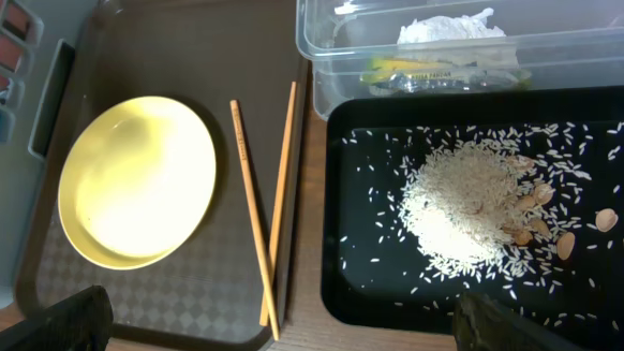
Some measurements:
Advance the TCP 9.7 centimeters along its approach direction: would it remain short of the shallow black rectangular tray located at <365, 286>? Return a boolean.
true
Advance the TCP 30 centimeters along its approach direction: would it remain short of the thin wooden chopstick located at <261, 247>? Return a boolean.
false
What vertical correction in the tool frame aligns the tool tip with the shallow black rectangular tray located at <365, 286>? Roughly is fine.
The up/down move of the end effector in its own frame that lines it up with the shallow black rectangular tray located at <365, 286> is 5 inches down.
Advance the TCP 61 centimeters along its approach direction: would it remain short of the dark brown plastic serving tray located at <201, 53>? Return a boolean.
false
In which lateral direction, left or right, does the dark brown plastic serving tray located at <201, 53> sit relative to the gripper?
Left!
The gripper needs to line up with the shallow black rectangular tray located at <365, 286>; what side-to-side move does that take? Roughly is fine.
That's 3 inches to the right.
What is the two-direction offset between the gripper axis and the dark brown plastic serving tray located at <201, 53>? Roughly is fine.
The sideways and vertical offset from the gripper's axis to the dark brown plastic serving tray located at <201, 53> is 4 inches to the left and 2 inches up.
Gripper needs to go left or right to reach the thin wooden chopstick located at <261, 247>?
For the thin wooden chopstick located at <261, 247>, it's left.
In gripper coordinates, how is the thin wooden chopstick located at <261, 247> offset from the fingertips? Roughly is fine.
In the end effector's frame, the offset from the fingertips to the thin wooden chopstick located at <261, 247> is 1 inch to the left, 4 inches down and 8 inches forward.
